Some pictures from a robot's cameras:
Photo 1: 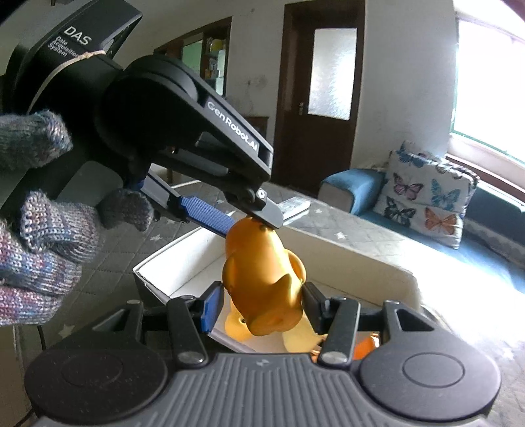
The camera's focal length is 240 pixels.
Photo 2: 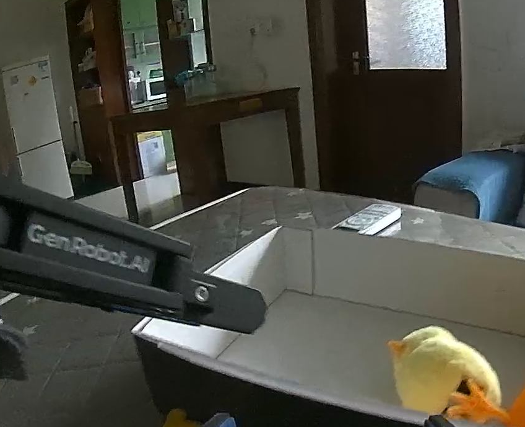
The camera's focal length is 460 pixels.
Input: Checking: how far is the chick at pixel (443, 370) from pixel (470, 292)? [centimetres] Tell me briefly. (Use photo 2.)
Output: Just about 12.9cm.
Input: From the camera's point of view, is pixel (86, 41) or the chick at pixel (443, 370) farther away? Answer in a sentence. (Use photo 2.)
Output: I think pixel (86, 41).
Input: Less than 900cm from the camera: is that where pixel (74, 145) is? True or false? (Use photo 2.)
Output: true
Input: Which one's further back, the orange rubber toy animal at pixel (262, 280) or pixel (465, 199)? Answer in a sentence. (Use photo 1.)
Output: It's pixel (465, 199).
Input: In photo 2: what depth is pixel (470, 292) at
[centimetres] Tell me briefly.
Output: Looks like 33.4cm.
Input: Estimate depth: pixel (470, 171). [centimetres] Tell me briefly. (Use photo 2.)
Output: Around 129.7cm.
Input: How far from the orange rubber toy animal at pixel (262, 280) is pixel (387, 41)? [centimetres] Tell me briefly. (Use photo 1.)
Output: ~212.1cm
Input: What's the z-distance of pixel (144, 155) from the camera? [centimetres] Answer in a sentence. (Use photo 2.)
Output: I'd say 427.7cm.
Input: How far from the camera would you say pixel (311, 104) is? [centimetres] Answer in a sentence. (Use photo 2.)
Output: I'd estimate 255.5cm.
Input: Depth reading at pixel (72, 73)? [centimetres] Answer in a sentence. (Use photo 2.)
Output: I'd say 438.0cm.
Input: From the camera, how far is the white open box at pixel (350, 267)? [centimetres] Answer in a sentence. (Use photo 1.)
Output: I'd estimate 30.0cm.
